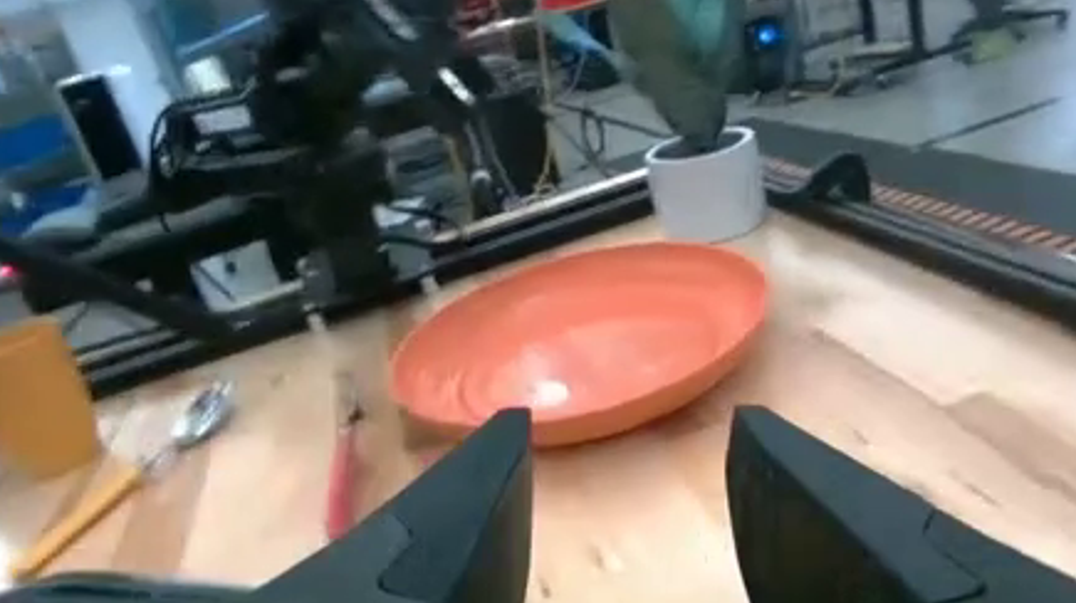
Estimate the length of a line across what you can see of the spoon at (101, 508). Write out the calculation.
Real size ≈ 18.6 cm
Opposite edges: (23, 579), (231, 392)
Size in pixels = √((231 - 23)² + (579 - 392)²) = 280 px
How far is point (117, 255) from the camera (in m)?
1.029
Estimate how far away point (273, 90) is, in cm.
65.5
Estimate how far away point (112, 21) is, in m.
3.739
